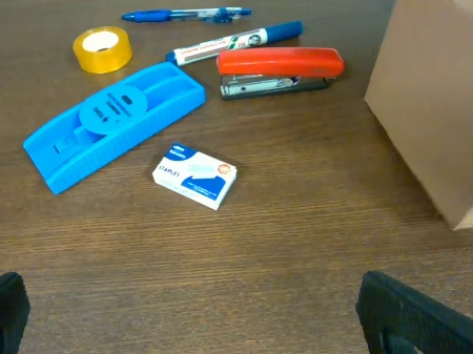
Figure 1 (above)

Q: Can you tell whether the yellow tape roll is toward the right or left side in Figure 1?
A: left
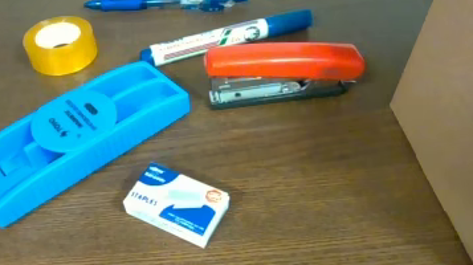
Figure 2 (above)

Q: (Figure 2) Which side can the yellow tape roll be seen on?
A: left
